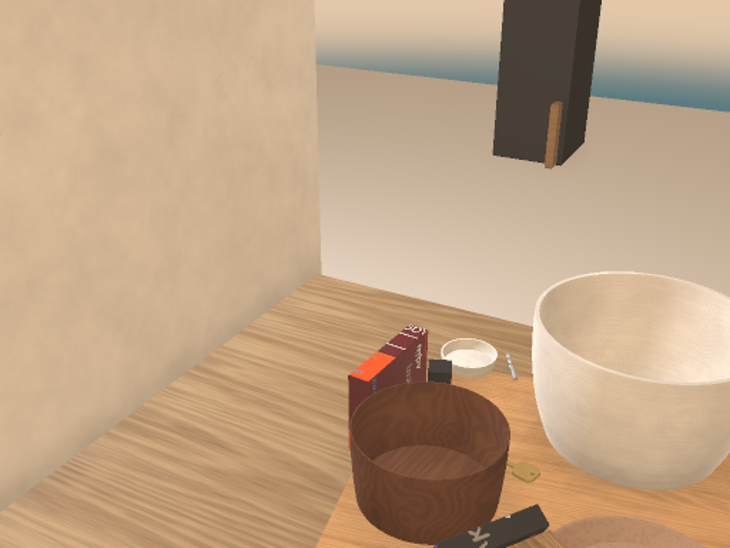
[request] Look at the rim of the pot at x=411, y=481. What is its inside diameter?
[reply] About 149 mm
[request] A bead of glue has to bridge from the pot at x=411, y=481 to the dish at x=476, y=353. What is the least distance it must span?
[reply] About 135 mm
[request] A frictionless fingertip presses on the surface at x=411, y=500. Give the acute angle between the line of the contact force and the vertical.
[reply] About 88°
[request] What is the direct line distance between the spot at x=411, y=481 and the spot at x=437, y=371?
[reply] About 255 mm
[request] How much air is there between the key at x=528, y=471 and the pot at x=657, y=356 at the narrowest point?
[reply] About 34 mm
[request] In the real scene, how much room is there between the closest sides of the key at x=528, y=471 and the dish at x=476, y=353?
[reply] About 144 mm
